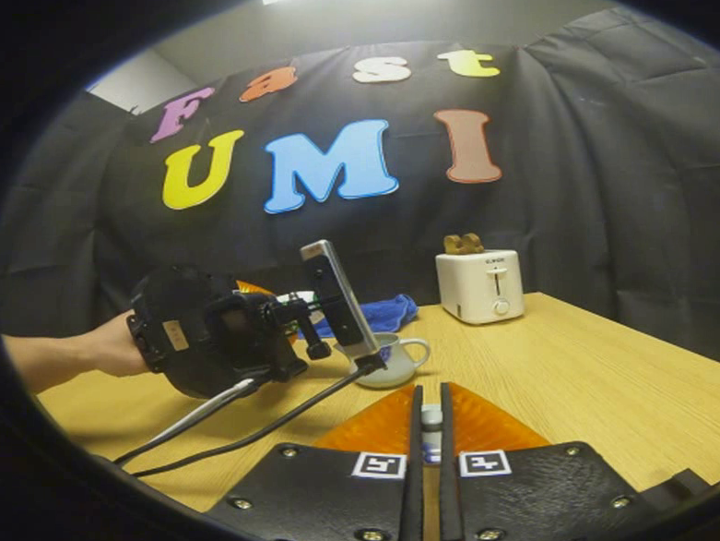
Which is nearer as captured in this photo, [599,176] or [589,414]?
[589,414]

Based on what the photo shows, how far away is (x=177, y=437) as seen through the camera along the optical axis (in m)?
0.225

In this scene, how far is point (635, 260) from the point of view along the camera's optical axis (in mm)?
492

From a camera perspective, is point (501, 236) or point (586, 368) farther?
point (501, 236)

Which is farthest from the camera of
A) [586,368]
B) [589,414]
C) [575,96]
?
[575,96]

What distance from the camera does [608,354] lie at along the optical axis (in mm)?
262

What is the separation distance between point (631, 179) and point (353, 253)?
73.3cm

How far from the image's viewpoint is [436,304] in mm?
772

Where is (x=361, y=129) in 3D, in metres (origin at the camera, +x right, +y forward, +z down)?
(-0.008, 0.740, -0.431)

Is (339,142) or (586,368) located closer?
(586,368)

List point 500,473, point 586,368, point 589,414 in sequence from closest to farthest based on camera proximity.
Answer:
point 500,473, point 589,414, point 586,368

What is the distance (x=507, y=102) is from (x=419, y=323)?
0.764 m

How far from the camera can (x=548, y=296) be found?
2.131 feet

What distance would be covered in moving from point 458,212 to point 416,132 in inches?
10.71

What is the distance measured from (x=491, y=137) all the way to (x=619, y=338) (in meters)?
0.662

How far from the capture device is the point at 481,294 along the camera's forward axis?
50.6cm

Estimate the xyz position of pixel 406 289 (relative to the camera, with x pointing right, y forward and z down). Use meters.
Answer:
(0.118, 0.769, 0.053)

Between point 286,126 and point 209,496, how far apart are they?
921 millimetres

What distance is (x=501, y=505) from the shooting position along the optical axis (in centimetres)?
4.1

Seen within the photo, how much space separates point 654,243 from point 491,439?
0.727m

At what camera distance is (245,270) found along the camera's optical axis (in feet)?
2.603

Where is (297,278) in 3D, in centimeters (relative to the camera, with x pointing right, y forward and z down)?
(-16.4, 78.3, 1.9)

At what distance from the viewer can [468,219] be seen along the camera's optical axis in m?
0.733
